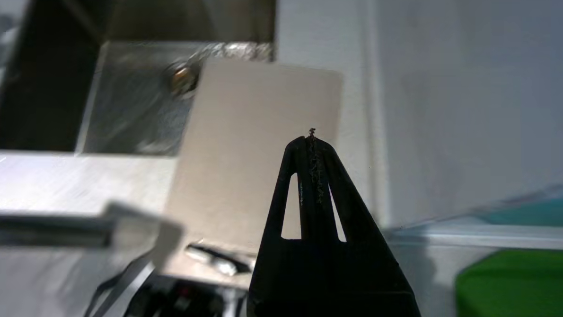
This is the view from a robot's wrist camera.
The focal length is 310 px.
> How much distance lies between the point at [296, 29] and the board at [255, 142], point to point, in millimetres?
It comes to 250 millimeters.
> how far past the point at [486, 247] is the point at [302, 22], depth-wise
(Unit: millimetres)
By about 168 millimeters.
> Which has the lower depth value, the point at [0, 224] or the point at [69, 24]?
Closer: the point at [0, 224]
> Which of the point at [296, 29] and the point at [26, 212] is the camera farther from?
The more distant is the point at [296, 29].
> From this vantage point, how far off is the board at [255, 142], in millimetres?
It's 509 millimeters away.
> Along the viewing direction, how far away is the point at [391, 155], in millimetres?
Roughly 409 millimeters.
